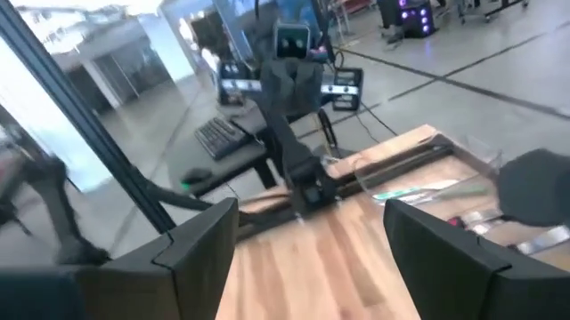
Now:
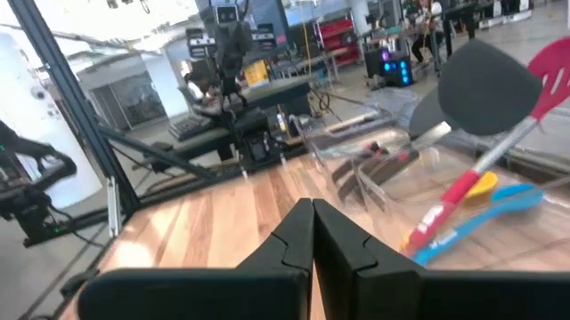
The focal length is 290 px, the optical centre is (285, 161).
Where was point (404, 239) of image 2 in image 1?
out of view
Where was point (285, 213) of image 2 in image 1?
[364, 295]
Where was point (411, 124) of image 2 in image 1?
[503, 199]
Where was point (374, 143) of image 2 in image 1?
[458, 218]
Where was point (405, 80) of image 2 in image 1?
[425, 29]
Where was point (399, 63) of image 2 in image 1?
[419, 11]
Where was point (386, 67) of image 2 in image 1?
[404, 15]
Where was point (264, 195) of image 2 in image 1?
[331, 256]
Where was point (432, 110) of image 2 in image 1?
[530, 189]
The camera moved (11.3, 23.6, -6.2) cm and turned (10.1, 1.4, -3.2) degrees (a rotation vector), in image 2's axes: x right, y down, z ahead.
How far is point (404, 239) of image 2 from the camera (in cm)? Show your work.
In image 1: out of view, so can't triangulate
Estimated depth ≈ 36.3 cm
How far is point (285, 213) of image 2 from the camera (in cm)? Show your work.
In image 1: (364, 295)
Lens distortion: small
Corrected for the turn = (364, 295) rotated by (-10.1, -1.4, 3.2) degrees = (355, 367)
Parallax in y = 367 − 213 = 154 px
Pixels from centre = 367 − 161 = 206 px
Depth = (focal length × move down − pixels from centre × move ahead) / parallax = (290 × 23.6 − 206 × (-6.2)) / 154 = (6844 − (-1277.2)) / 154 = 8121.2 / 154 = 52.7 cm
